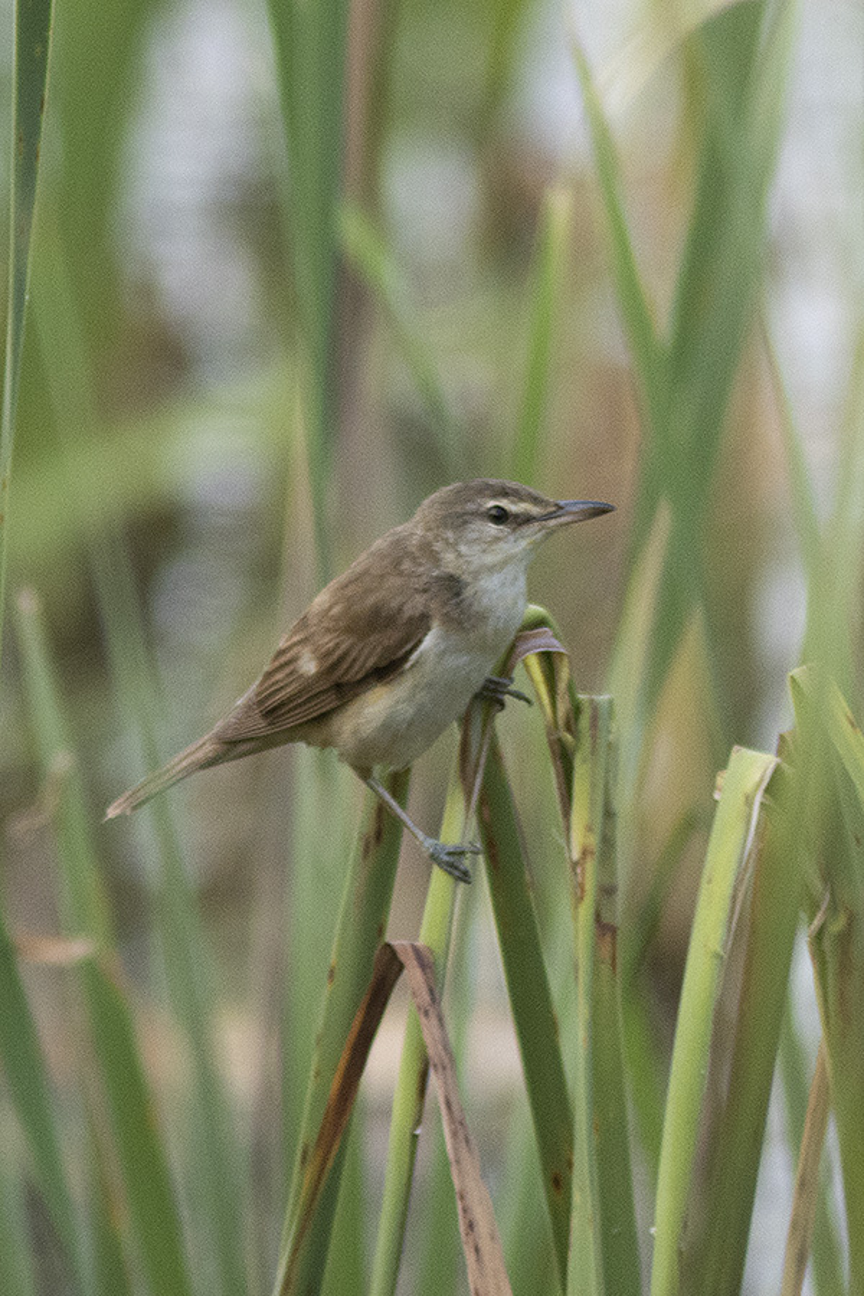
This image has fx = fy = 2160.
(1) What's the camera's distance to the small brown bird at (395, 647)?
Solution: 67.3 centimetres
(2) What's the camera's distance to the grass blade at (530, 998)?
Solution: 51.3 centimetres
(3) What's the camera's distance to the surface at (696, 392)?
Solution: 57.7 centimetres
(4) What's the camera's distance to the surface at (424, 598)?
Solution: 67.5 centimetres
